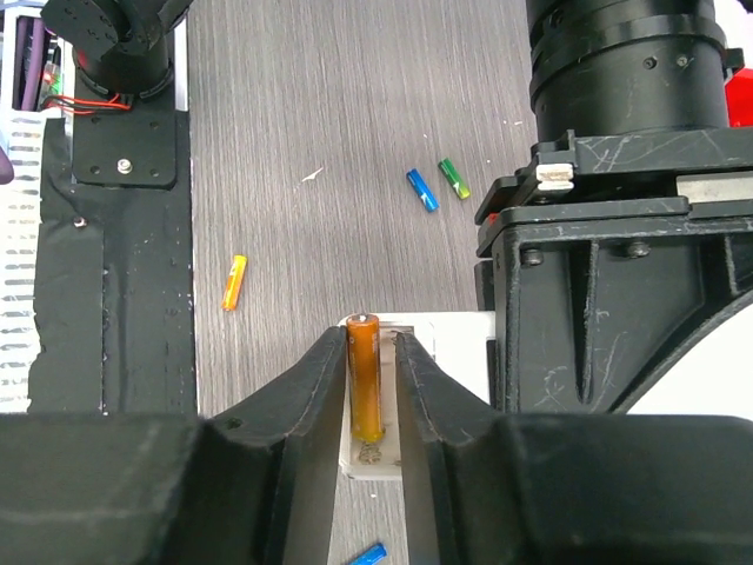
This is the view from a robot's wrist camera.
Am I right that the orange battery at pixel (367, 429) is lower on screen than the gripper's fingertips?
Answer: Yes.
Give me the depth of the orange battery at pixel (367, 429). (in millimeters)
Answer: 149
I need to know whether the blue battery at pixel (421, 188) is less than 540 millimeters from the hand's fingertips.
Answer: Yes.
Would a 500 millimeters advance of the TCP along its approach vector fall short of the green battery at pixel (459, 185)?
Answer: No.
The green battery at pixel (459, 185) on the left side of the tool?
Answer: No.
